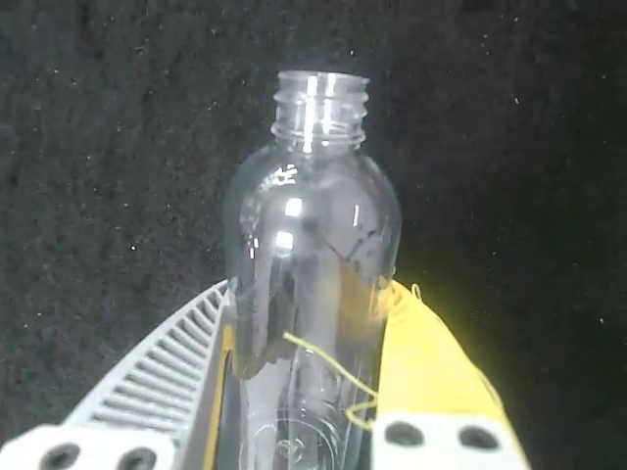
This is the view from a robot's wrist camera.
How far is point (291, 16) away from point (597, 277)? Answer in cm. Roughly is fine. Reply in plain English. The segment joining point (291, 16) and point (597, 277) has a length of 13 cm.
How far is point (30, 270) away from point (228, 46)? Answer in cm. Roughly is fine. Reply in plain English. The segment joining point (30, 270) and point (228, 46) has a length of 10 cm.
How far is point (83, 80) away from point (220, 313)? Answer in cm. Roughly is fine. Reply in plain English. The segment joining point (83, 80) and point (220, 313) has a length of 9 cm.
Point (291, 16) or point (220, 313), farther from camera? Reply in plain English. Comparing point (291, 16) with point (220, 313), the object at greater depth is point (291, 16).
Range to point (83, 80)? Answer in cm. Roughly is fine. Reply in plain English. The distance from the camera to point (83, 80) comes out to 15 cm.
